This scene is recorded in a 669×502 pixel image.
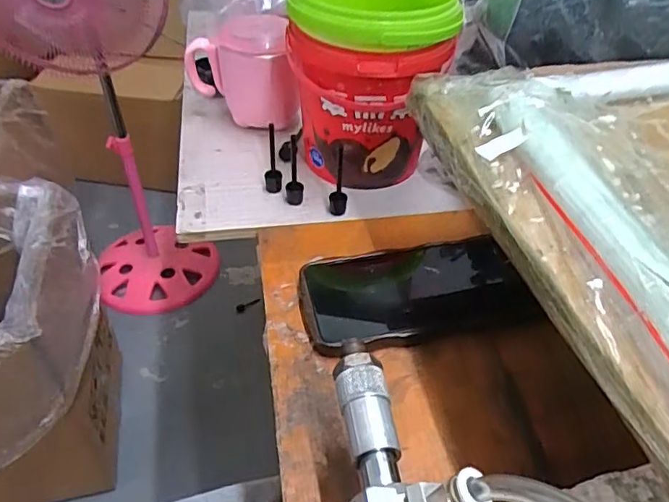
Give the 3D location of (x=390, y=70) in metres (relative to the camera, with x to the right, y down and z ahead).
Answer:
(0.041, -0.131, 0.402)

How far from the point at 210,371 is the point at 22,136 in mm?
631

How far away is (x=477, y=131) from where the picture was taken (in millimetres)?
292

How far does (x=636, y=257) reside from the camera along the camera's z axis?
0.674ft

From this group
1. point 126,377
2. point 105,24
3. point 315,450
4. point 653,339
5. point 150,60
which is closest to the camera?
point 653,339

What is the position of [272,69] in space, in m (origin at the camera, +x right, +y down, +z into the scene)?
(-0.056, -0.166, 0.505)

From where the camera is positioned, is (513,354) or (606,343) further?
(513,354)

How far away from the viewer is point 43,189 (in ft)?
2.874

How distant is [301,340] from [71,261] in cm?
60.1

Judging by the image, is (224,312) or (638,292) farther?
(224,312)

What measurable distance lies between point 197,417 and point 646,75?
105.2 cm

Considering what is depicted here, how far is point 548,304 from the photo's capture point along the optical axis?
0.723 feet

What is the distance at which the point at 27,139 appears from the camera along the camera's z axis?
1.175 m

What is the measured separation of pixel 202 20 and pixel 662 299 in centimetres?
73.9

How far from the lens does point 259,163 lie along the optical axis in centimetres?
50.6

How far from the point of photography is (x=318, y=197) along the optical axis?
466 millimetres

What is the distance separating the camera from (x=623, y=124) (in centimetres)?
29.8

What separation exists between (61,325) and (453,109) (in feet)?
2.113

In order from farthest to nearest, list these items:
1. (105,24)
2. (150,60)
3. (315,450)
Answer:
1. (150,60)
2. (105,24)
3. (315,450)

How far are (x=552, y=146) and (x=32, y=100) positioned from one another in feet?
4.039

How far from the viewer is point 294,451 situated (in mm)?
306

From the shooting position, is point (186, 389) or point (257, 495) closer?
point (257, 495)

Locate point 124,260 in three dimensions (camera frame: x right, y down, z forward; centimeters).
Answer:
(-52.5, 2.5, 138.9)
